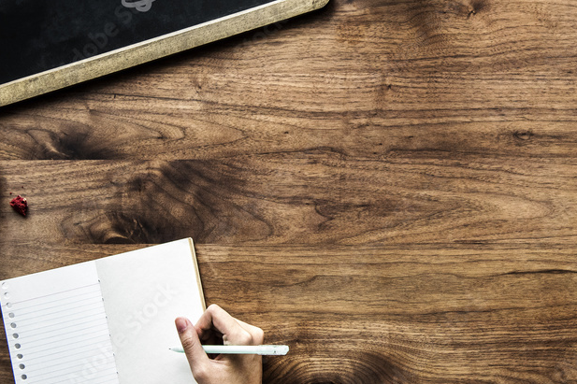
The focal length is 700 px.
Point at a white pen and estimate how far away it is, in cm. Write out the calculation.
Pixel: (241, 349)
Opposite edges: (170, 348), (289, 349)
Apparent size = √((289 − 170)² + (349 − 348)²) = 119 px
Physical size ≈ 12.0 cm
Distance = focal length × physical size / apparent size = 700 × 12.0 / 119 = 70.6 cm
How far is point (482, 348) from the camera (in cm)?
77.8
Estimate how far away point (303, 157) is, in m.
0.792
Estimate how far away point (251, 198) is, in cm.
79.2
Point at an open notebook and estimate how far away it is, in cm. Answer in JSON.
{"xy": [100, 335], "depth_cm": 78.2}
